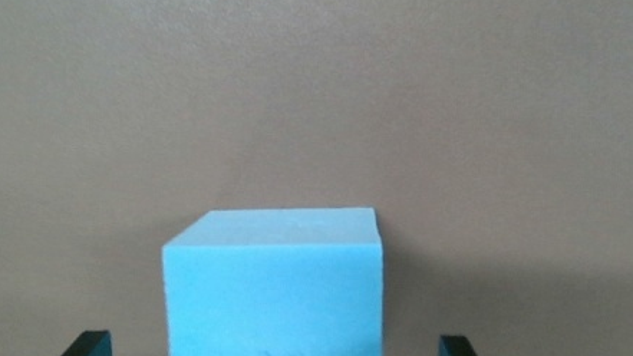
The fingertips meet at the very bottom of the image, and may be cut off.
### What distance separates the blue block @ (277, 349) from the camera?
around 14.6 cm

